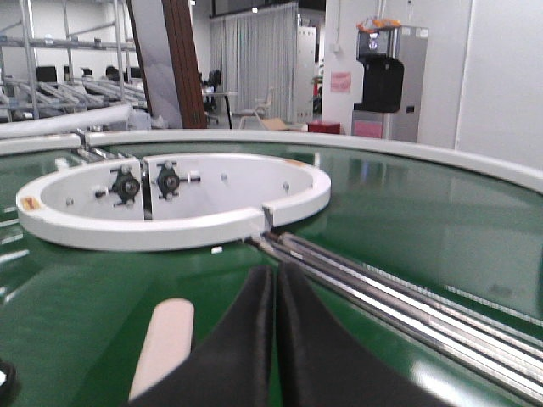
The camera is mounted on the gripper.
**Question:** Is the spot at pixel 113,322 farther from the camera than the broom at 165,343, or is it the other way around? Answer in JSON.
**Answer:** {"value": "spot at pixel 113,322"}

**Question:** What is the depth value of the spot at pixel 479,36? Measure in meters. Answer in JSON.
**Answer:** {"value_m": 3.212}

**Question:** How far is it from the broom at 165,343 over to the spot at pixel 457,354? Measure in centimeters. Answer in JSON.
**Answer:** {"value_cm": 27.7}

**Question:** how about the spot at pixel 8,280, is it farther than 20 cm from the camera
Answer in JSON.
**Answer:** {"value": true}

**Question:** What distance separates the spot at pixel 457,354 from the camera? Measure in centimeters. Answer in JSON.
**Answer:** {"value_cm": 41.0}

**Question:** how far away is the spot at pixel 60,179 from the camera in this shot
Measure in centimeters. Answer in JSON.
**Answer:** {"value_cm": 90.4}

